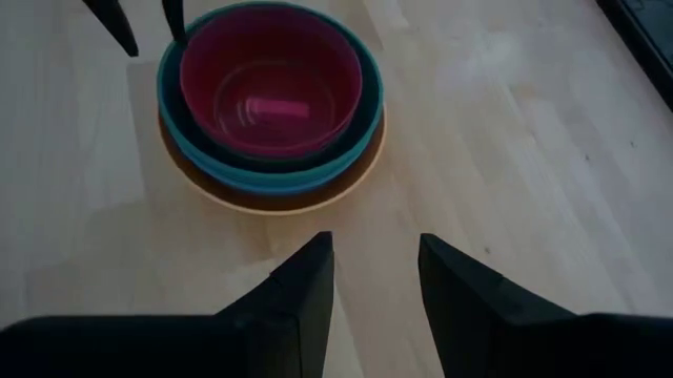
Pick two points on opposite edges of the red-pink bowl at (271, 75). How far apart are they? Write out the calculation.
Actual size ≈ 12.1 cm
Edges: (181, 86), (361, 76)
Size in pixels = √((361 - 181)² + (86 - 76)²) = 180 px
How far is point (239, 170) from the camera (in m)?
0.201
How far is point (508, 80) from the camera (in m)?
0.391
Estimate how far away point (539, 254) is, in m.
0.319
